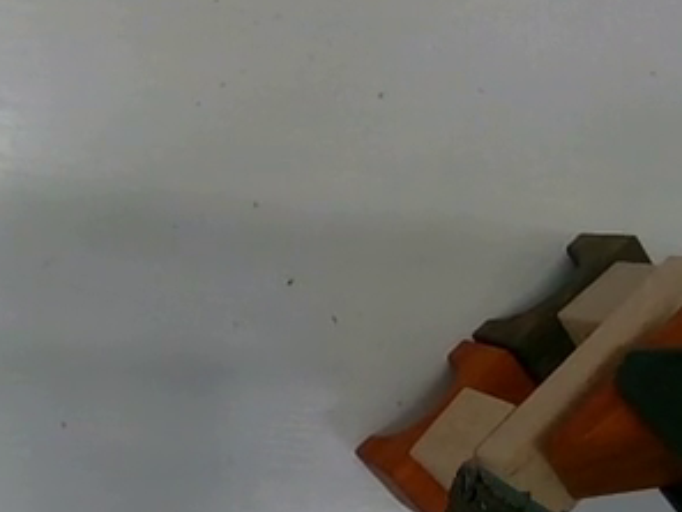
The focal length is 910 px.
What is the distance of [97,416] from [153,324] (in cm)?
3.6

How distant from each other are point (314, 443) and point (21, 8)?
173 mm

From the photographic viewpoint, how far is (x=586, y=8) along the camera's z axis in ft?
1.164

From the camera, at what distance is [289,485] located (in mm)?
318

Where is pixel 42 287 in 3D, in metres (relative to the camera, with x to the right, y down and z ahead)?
(-0.095, 0.010, 0.281)

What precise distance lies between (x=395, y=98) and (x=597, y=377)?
4.66 inches

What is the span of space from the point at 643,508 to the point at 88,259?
248 millimetres

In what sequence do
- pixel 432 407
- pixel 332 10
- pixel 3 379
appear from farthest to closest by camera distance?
pixel 432 407 → pixel 332 10 → pixel 3 379

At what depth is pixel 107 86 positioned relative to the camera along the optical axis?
0.287 meters

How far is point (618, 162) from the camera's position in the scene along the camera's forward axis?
36.4 cm

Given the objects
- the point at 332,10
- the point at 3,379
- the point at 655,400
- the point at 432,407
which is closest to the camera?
the point at 655,400

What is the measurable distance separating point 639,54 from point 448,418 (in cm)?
16.1

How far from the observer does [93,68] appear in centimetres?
28.5

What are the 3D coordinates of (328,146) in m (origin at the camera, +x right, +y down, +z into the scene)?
(-0.005, -0.036, 0.318)

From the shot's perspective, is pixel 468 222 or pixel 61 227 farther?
pixel 468 222

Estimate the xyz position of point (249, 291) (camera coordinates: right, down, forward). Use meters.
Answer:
(-0.031, 0.012, 0.309)

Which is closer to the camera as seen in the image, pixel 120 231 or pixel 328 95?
pixel 120 231

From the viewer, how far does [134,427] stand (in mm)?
295

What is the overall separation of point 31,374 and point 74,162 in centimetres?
6.9

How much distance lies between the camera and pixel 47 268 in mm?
282

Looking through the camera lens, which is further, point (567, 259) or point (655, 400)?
point (567, 259)

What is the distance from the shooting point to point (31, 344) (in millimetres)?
280

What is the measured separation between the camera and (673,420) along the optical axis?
23.9cm
